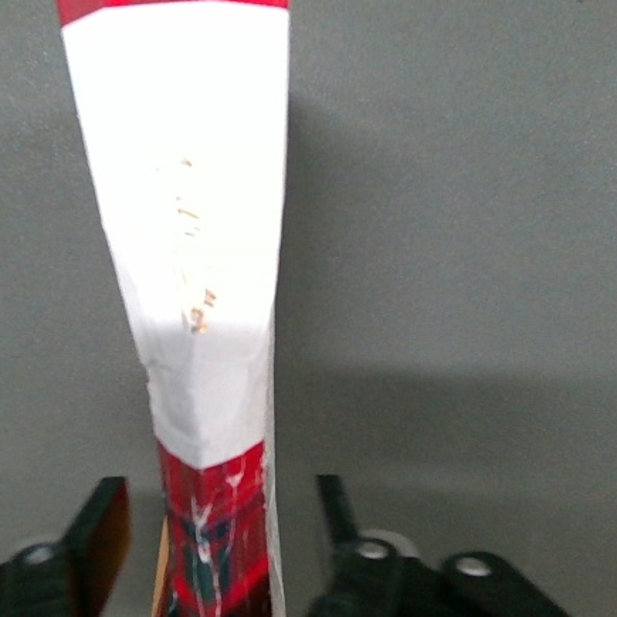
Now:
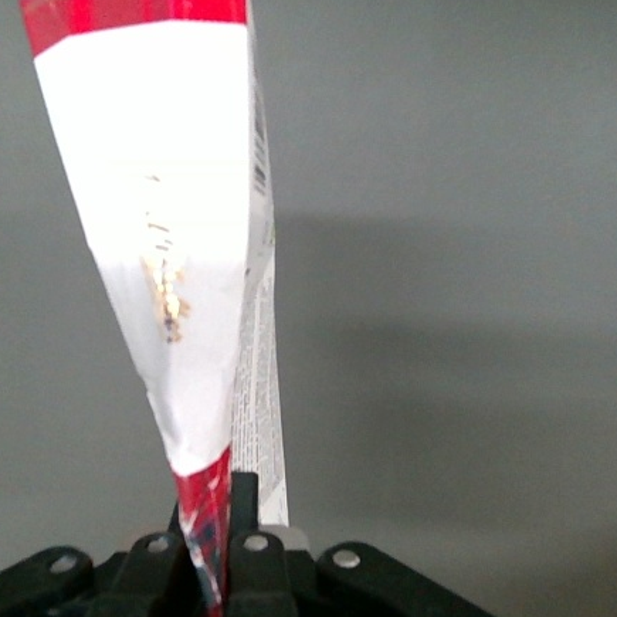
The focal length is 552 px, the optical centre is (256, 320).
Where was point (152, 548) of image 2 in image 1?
on the gripper
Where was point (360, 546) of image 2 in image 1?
on the gripper
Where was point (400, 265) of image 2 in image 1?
[584, 35]
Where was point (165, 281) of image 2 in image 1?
moved
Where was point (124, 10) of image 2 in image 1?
moved
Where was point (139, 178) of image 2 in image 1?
moved
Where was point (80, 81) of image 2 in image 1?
moved
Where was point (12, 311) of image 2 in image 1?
out of view
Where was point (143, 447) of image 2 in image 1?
out of view
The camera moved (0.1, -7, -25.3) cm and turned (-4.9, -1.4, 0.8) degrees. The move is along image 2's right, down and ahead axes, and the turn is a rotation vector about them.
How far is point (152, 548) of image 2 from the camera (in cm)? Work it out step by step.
Same point in image 1: it moves with the camera, so can't triangulate
Depth by eye ≈ 11.5 cm
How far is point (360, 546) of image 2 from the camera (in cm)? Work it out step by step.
Same point in image 1: it moves with the camera, so can't triangulate
Depth by eye ≈ 11.0 cm
